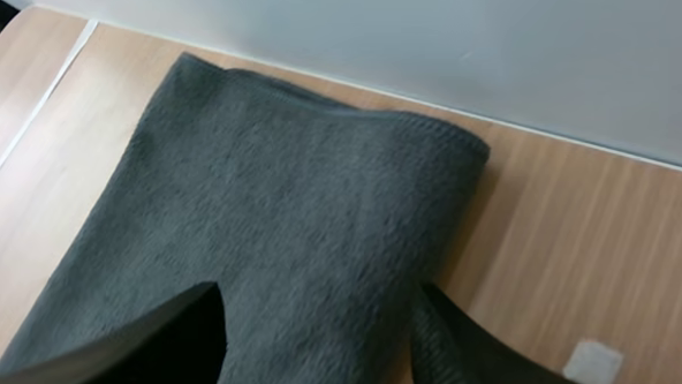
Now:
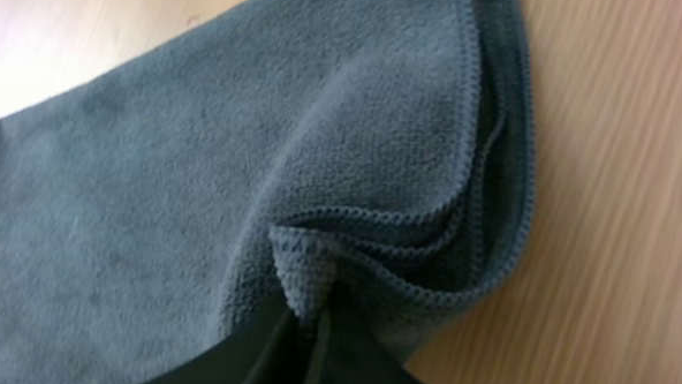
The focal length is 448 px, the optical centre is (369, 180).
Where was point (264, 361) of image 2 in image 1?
on the gripper
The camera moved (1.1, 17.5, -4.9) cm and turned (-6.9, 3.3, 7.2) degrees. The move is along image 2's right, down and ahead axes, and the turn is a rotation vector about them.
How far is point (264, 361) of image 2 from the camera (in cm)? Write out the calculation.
In image 1: it moves with the camera, so can't triangulate
Estimated depth ≈ 7.2 cm
